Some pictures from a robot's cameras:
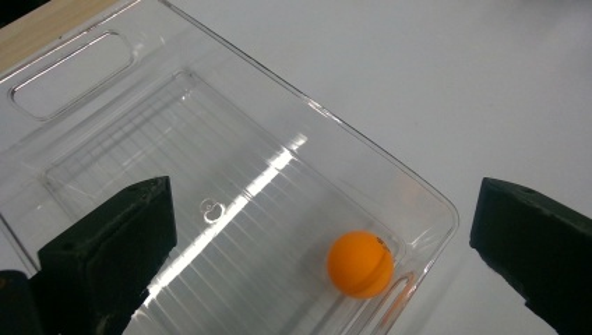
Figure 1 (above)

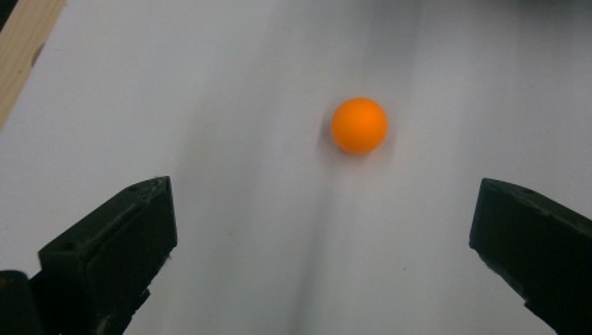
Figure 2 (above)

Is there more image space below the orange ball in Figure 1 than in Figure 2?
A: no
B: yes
A
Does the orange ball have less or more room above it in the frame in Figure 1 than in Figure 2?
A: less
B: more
B
